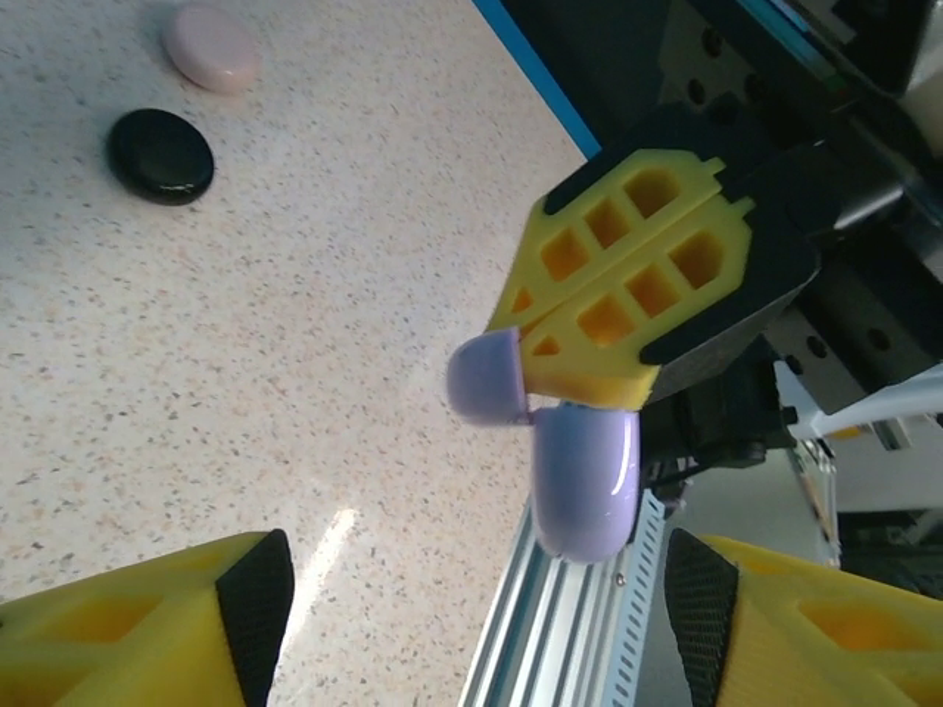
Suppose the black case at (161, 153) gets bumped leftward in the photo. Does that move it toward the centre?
no
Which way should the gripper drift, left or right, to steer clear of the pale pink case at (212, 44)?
right
